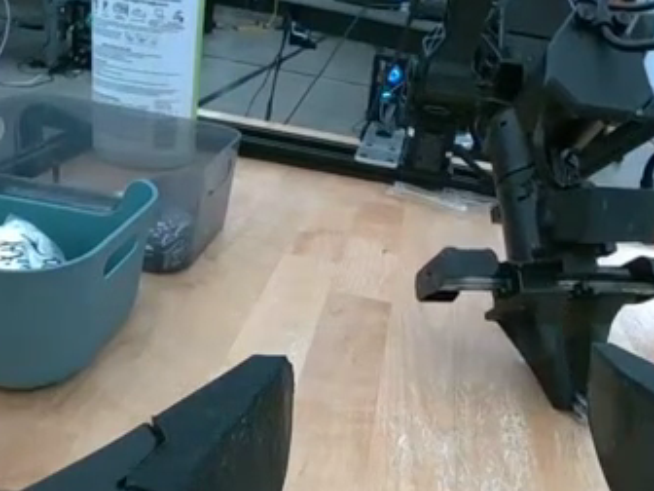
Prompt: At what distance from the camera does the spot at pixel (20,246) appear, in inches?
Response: 14.6 in.

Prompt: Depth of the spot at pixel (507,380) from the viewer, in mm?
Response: 399 mm.

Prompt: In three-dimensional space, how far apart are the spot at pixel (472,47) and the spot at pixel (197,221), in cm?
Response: 35.8 cm.

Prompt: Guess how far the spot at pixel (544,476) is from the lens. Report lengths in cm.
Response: 32.2 cm.

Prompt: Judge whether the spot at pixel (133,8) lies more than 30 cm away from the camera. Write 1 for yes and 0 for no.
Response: 1

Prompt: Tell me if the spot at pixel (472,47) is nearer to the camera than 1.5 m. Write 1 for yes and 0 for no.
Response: 1

